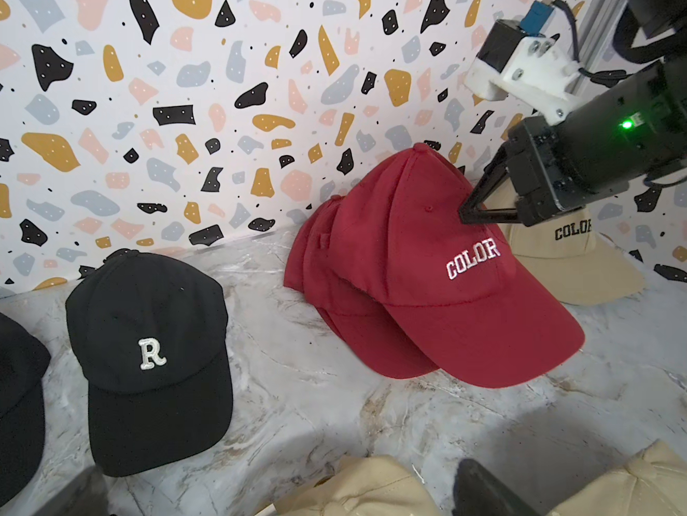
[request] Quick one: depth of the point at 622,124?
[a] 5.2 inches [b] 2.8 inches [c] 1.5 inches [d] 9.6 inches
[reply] d
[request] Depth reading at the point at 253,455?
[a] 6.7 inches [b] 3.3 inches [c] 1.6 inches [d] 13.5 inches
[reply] d
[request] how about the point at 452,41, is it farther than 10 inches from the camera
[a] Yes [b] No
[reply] a
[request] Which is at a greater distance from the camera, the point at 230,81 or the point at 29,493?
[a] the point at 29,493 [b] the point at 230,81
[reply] b
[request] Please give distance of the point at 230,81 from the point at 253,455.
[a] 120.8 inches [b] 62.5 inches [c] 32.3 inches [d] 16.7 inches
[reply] d
